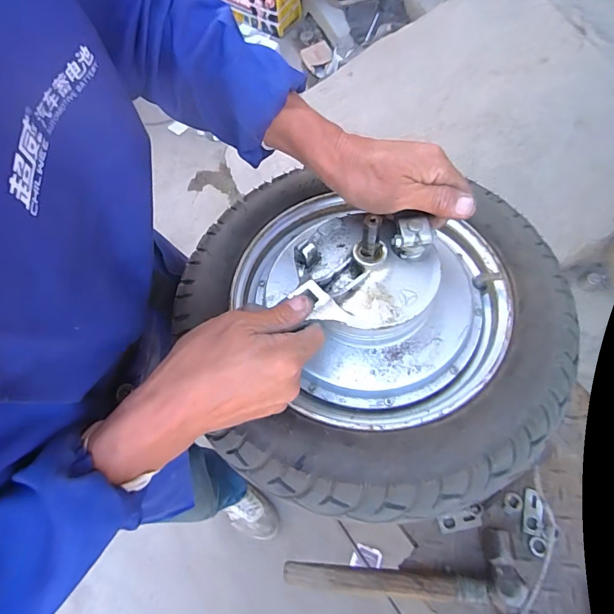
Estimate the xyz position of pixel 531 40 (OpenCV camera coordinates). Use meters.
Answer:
(0.835, -0.988, 1.570)

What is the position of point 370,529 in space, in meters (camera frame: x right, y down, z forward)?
(0.181, 0.639, 1.215)

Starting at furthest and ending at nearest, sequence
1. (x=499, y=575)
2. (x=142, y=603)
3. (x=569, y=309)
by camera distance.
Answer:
1. (x=142, y=603)
2. (x=499, y=575)
3. (x=569, y=309)

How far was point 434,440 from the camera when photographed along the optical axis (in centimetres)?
33.3

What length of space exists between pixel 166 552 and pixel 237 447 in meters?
1.313

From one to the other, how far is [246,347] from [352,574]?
17.79 inches

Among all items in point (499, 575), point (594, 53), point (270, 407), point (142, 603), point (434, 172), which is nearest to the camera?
point (270, 407)

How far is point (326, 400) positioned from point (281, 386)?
9.5 cm

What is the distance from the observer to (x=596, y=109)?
145.2 centimetres

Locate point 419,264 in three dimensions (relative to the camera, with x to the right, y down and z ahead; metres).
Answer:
(0.101, -0.038, 0.378)

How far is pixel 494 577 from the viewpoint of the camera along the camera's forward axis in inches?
22.02

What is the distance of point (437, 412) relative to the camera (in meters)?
0.353

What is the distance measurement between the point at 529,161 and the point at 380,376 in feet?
4.787

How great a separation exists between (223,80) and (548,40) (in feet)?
5.739

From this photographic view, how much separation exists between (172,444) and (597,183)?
1605mm

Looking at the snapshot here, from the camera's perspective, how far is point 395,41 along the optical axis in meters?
1.856

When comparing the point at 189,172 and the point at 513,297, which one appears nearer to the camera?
the point at 513,297

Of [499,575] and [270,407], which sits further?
[499,575]

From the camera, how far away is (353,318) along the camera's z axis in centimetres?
35.5

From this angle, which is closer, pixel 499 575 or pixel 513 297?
pixel 513 297

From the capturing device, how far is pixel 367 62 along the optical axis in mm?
1899

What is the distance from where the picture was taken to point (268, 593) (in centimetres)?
128.2

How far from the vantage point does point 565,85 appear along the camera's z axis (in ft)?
4.935
